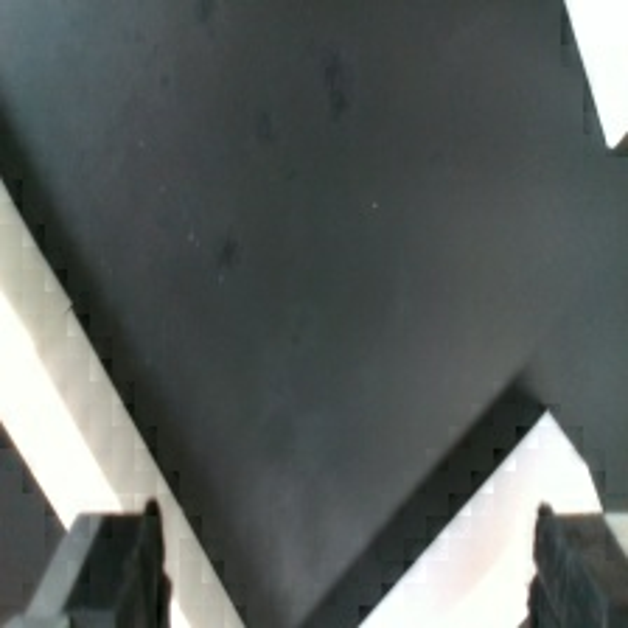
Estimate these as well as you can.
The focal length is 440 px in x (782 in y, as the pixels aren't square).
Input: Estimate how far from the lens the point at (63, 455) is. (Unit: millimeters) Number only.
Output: 167
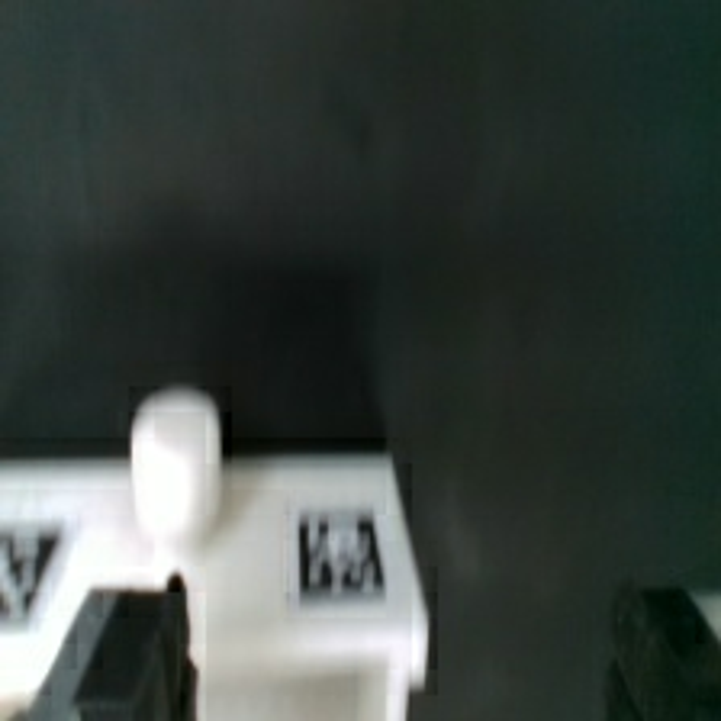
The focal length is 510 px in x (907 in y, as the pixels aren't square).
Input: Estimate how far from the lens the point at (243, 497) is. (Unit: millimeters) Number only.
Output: 145
